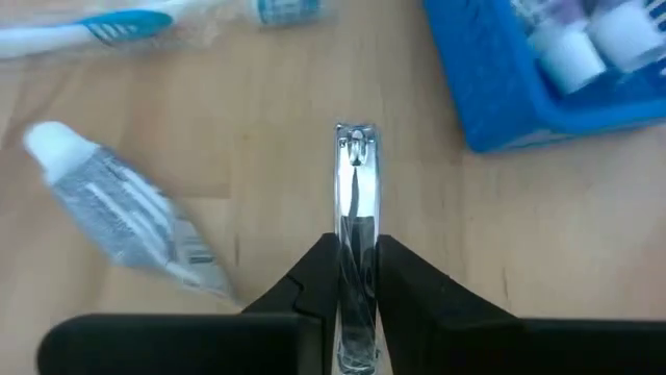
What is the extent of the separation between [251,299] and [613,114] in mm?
120

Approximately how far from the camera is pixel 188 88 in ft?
0.464

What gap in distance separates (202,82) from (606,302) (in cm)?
18.1

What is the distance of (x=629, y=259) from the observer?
0.426ft

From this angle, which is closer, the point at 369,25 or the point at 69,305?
the point at 69,305

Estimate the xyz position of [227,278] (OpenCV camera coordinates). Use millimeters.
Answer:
(-37, 32, 120)

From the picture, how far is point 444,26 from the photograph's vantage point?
0.434ft

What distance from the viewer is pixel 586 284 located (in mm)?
127

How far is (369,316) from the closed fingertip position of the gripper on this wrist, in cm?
2.1

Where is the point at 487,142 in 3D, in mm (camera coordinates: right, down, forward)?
(56, -17, 120)

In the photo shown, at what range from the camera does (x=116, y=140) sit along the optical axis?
134 millimetres

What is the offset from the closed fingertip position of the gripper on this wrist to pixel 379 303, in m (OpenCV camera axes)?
(0.003, 0.013, -0.016)

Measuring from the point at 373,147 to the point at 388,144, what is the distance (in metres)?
0.029

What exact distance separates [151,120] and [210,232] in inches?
2.12

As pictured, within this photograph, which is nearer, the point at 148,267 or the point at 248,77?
the point at 148,267

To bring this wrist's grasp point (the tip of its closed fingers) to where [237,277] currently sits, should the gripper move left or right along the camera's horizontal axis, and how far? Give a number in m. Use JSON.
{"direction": "left", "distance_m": 0.044}

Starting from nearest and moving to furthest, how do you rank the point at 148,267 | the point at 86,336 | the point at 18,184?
the point at 86,336, the point at 148,267, the point at 18,184

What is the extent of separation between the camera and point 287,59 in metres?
0.146

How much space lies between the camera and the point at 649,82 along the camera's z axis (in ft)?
0.482

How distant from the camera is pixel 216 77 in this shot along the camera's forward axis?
143 mm

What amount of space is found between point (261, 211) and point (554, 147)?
0.124 meters

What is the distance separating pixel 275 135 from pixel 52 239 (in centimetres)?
9.1

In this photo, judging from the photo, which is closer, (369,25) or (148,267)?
(148,267)

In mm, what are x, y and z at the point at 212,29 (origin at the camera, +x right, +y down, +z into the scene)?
(-52, -71, 148)

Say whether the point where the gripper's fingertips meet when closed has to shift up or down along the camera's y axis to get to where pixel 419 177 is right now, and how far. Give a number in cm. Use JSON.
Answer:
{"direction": "up", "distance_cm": 2.3}

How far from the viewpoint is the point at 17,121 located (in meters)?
0.135

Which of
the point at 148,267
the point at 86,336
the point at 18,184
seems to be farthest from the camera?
the point at 18,184
